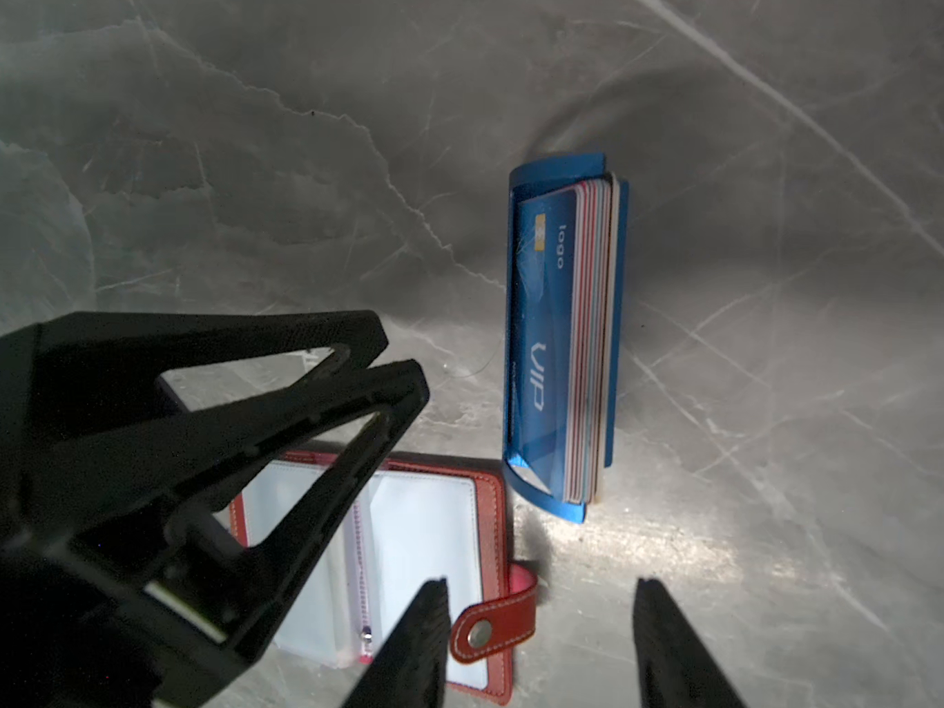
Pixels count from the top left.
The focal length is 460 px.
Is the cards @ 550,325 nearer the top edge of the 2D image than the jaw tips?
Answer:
yep
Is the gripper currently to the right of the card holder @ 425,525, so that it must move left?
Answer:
yep
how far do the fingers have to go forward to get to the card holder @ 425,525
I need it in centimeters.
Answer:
9.7
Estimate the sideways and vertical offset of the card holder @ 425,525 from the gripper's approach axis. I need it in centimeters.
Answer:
left: 5.1, down: 8.6
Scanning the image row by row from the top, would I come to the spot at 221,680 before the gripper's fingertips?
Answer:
nope
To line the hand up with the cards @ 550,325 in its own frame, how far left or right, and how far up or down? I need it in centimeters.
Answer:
right: 0.6, up: 2.3
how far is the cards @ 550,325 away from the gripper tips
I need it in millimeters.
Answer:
78
